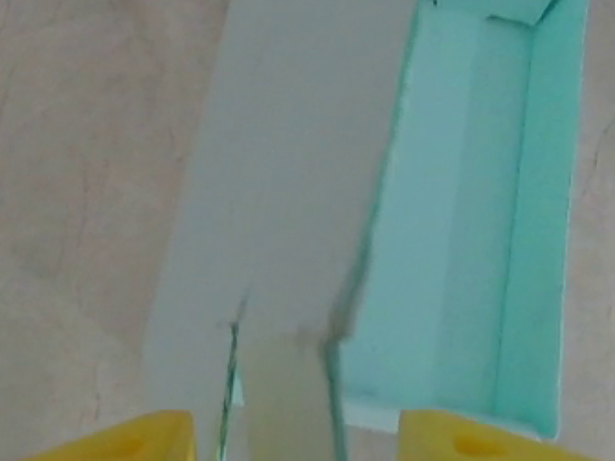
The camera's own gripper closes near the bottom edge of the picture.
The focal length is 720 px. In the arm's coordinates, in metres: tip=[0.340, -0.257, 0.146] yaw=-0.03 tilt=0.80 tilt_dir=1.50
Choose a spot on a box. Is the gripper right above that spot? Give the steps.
Box: at (485, 193)
Going straight down, the gripper lands at: (274, 440)
Gap right in the picture ≈ 0.070 m
Gap up in the picture ≈ 0.077 m
Picture right, in the arm's axes = (cos(yaw), sin(yaw)) = (cos(-0.03), sin(-0.03)) = (1.000, -0.030)
Picture up, in the arm's axes = (-sin(yaw), cos(yaw)) = (0.030, 1.000)
Move = gap right × picture right + gap up × picture up = 0.070 × (1.000, -0.030) + 0.077 × (0.030, 1.000) = (0.072, 0.075) m
Goal = tip + move = (0.340, -0.257) + (0.072, 0.075) = (0.412, -0.182) m
Length of the move = √(0.072² + 0.075²) = 0.104 m
Lined up (within 0.02 m)? 0.104 ≥ 0.02, so no
